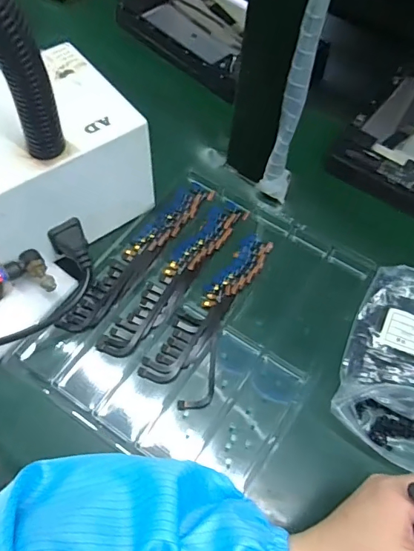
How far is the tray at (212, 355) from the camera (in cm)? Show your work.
Edge pixels: (272, 220), (110, 450)
Physical size ≈ 24.8 cm
Apparent size = √((272 − 110)² + (450 − 220)²) = 281 px
Focal length ≈ 440 px
Distance from the camera = focal length × physical size ÷ apparent size = 440 × 24.8 ÷ 281 = 38.8 cm
